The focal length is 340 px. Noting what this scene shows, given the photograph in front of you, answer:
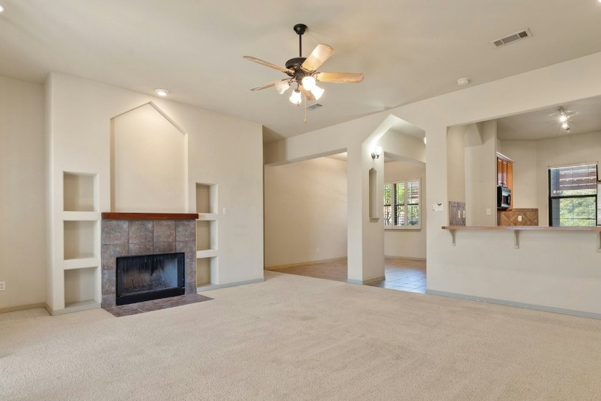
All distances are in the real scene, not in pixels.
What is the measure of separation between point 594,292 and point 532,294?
608mm

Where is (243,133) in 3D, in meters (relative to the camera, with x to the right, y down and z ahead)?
(-1.07, -1.22, 6.53)

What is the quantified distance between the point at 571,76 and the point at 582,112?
2.71m

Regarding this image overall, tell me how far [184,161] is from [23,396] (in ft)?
13.3

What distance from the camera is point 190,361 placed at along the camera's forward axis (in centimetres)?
266

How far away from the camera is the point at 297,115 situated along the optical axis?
6199 millimetres

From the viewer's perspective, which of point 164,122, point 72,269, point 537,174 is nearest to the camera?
point 72,269

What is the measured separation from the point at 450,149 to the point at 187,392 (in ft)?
16.9

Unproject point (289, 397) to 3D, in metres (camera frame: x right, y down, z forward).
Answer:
(-0.07, 1.25, 2.08)

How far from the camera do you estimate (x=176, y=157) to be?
567cm

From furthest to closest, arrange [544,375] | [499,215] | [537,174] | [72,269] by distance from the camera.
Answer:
[537,174] → [499,215] → [72,269] → [544,375]

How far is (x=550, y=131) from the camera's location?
24.3ft

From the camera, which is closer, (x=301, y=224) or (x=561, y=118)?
(x=561, y=118)

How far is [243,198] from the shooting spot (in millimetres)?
6396

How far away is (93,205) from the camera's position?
15.8 ft

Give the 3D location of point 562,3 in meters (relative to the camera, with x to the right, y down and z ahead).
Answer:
(2.26, -1.68, 3.09)

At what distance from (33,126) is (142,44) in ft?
7.62

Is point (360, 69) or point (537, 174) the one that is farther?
point (537, 174)

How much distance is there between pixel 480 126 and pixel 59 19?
634 centimetres

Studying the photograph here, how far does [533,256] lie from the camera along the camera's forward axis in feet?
14.1

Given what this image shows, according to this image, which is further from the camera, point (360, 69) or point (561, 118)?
point (561, 118)

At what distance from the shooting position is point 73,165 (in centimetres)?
454

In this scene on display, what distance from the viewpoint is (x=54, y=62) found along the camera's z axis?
423 cm
